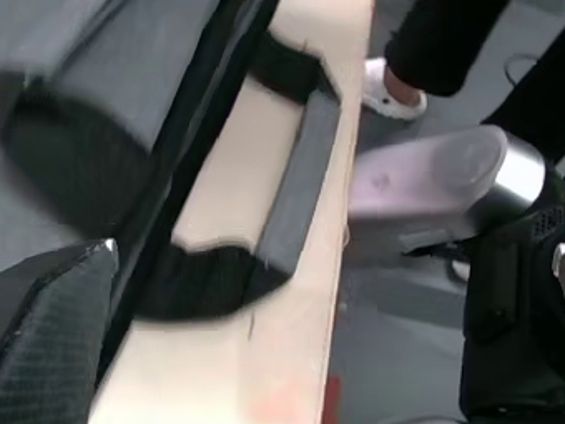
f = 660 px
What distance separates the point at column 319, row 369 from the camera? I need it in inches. 10.1 inches.
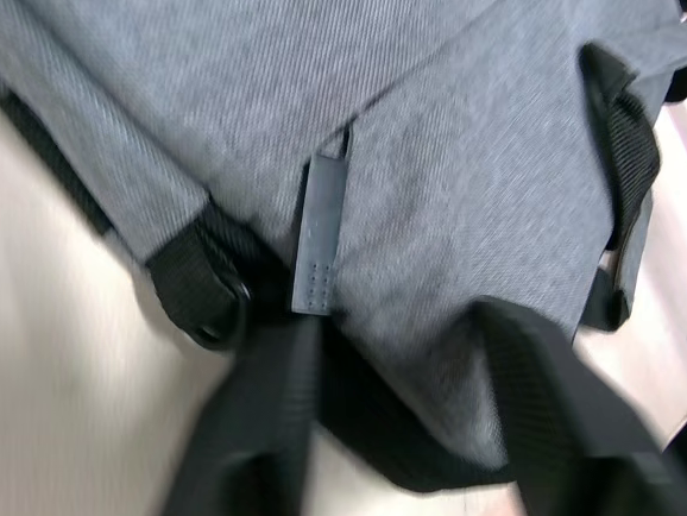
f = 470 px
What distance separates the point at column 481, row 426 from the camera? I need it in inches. 3.9 inches.
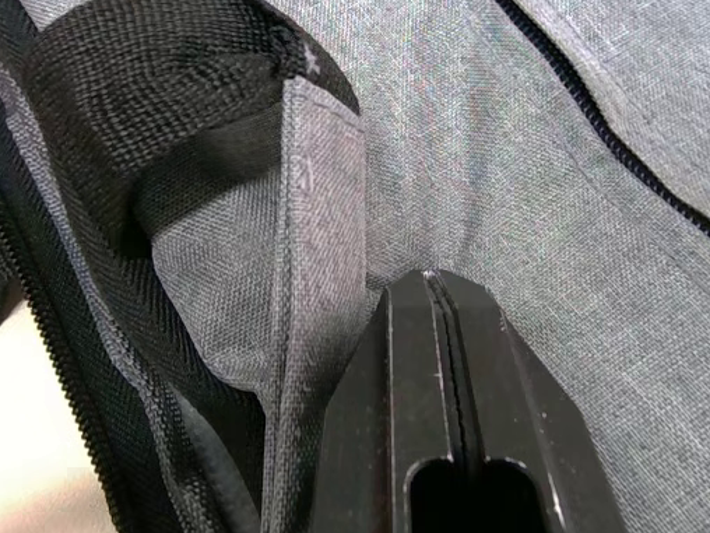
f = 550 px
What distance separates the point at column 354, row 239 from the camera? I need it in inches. 3.6 inches.
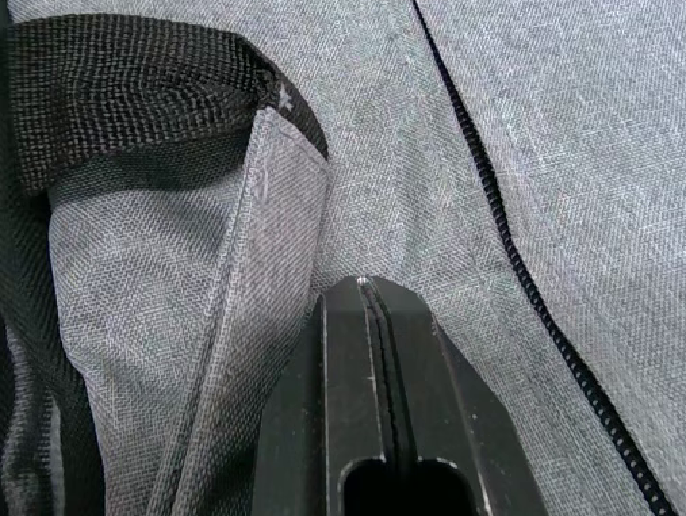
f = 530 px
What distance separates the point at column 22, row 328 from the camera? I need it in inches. 3.5 inches.
